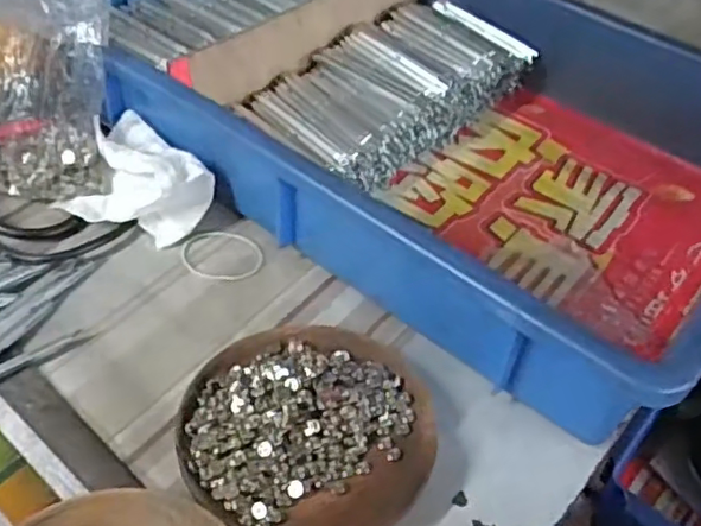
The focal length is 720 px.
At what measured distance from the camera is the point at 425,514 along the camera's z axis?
1.039 ft

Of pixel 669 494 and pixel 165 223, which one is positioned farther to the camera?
pixel 669 494

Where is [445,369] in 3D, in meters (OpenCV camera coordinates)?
(0.050, 0.056, 0.375)

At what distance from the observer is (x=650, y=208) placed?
47.6cm

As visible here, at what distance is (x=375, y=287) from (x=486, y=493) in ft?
0.407

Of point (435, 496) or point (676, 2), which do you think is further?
point (676, 2)

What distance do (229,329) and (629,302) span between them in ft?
0.748

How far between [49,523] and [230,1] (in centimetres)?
35.8

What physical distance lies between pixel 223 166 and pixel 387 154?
0.107 metres

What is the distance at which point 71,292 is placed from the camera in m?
0.391

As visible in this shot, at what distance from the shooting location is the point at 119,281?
1.316 ft

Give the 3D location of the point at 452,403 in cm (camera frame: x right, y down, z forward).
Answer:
(5.2, 7.1, 36.2)

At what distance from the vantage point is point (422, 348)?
0.385 m

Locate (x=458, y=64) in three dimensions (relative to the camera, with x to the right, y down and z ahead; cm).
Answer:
(7.5, -13.8, 50.9)

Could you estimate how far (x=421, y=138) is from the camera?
19.32 inches

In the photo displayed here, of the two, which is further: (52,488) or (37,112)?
(37,112)

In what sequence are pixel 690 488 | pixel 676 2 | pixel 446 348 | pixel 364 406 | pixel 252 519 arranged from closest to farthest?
1. pixel 252 519
2. pixel 364 406
3. pixel 446 348
4. pixel 690 488
5. pixel 676 2

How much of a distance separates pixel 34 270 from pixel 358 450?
20.9 centimetres

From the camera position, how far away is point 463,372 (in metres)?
0.372

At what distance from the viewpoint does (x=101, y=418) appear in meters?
0.341

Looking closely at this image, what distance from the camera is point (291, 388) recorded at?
12.97 inches

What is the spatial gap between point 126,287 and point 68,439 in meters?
0.097

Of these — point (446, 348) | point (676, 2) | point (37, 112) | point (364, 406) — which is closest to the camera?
point (364, 406)
